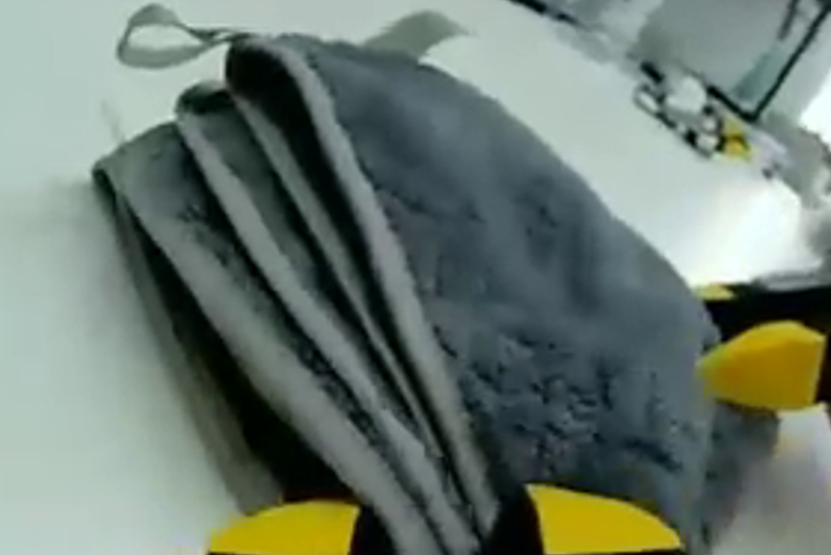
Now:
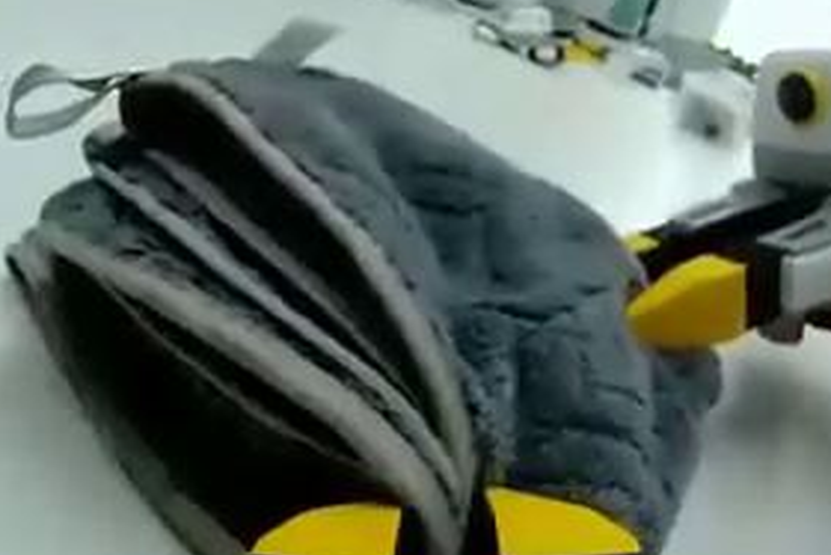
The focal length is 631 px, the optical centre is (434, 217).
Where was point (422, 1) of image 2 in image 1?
[580, 45]
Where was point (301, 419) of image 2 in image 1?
moved
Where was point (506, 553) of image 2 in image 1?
on the gripper
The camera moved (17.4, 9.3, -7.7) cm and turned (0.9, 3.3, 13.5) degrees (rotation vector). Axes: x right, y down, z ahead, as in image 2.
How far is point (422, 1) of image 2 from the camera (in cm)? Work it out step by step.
Same point in image 1: (580, 45)
Lens distortion: too large to triangulate
Depth by eye ≈ 140.4 cm
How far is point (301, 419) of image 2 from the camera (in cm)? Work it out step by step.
Same point in image 1: it moved, so can't triangulate
Depth by eye ≈ 11.1 cm
